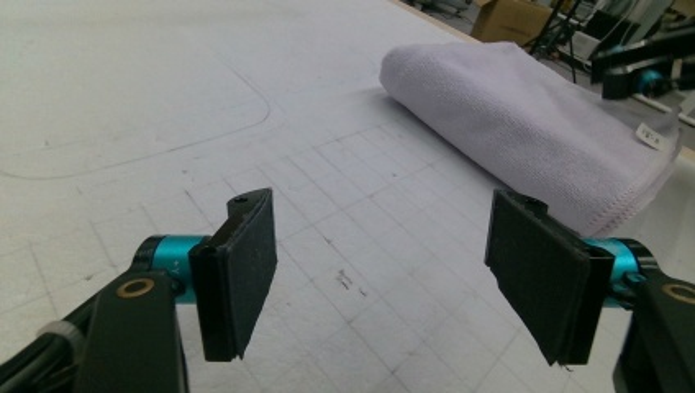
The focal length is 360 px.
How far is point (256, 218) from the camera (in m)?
0.08
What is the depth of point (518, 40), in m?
2.50
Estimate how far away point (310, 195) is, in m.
0.19
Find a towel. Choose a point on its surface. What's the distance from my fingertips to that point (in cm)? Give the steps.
Where the fingertips would meet: at (378, 220), depth ≈ 11.4 cm
Towel: at (551, 138), depth ≈ 21.0 cm
Forward = object depth − fingertip depth = 21.0 − 11.4 = 9.6 cm
Right of the fingertips ≈ 11.1 cm
Down from the fingertips ≈ -4.2 cm
Distance = √(forward² + right² + down²) = √(9.6² + 11.1² + (-4.2)²) = 15.3 cm
